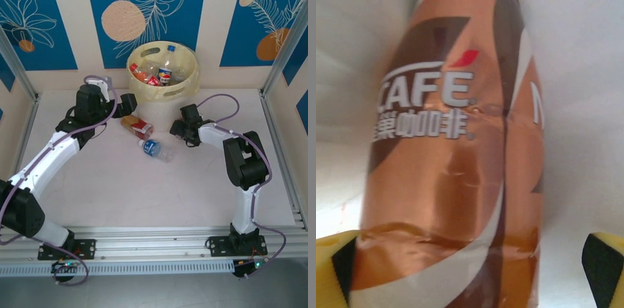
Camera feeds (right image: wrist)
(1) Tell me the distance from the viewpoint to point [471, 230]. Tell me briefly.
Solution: Measured from the camera, point [471, 230] is 61 millimetres away.
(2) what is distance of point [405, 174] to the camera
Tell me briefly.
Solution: Looking through the camera, point [405, 174] is about 64 millimetres away.
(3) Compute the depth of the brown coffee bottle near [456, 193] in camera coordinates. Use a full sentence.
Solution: From where the picture was taken, the brown coffee bottle near [456, 193] is about 61 millimetres away.
